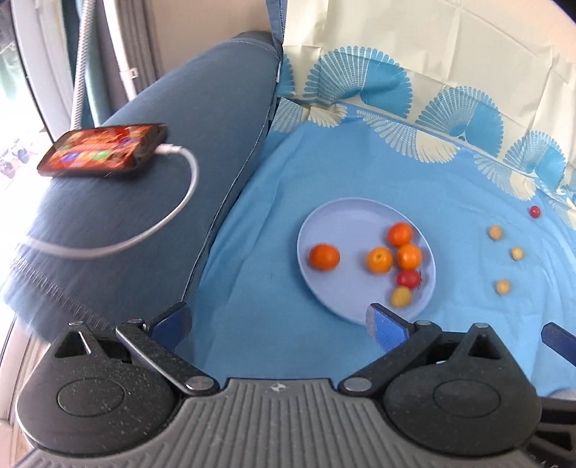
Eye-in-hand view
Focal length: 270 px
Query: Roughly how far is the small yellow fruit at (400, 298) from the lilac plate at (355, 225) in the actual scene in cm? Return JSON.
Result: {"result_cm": 12.5}
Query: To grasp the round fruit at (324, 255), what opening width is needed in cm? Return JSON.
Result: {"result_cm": 3.8}
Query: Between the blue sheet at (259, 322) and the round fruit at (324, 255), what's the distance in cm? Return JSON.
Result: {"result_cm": 10.9}
